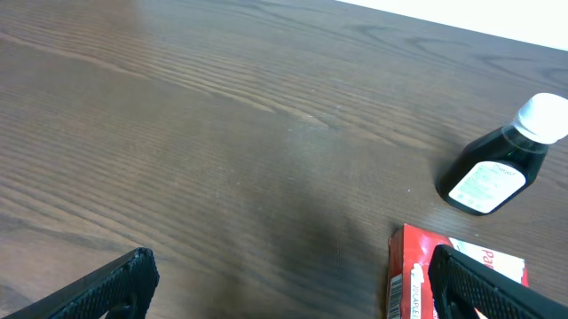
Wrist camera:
<question>To head to the red box at (x=413, y=244), should the white cap at (x=541, y=120) move down or up in the image? Format: JSON</question>
<answer>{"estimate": "down"}</answer>
<question>The white cap at (x=541, y=120) is the target. Which way does the red box at (x=413, y=244) have to move in the image to reach it, right or left? Format: JSON</question>
<answer>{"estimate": "right"}</answer>
